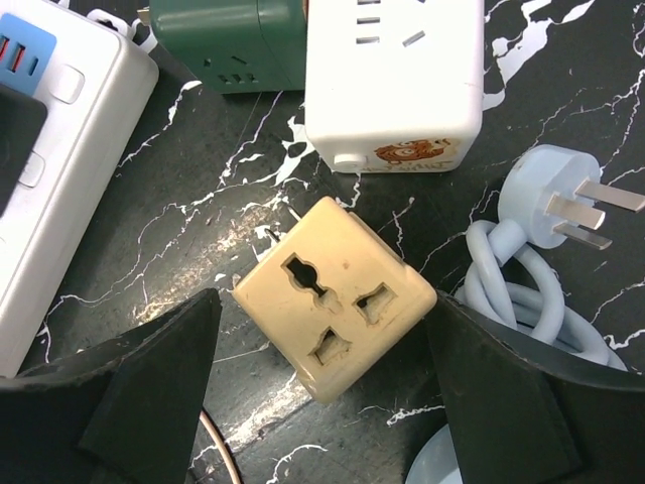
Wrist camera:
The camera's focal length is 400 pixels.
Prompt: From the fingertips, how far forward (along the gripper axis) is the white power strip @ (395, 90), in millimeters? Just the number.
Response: 34

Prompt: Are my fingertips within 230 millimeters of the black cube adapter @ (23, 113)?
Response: Yes

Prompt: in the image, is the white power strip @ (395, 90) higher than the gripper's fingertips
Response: Yes

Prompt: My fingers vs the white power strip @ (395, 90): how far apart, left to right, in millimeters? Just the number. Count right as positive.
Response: 23

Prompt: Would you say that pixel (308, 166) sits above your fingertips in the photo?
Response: Yes

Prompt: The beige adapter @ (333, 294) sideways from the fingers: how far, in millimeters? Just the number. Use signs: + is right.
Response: 4

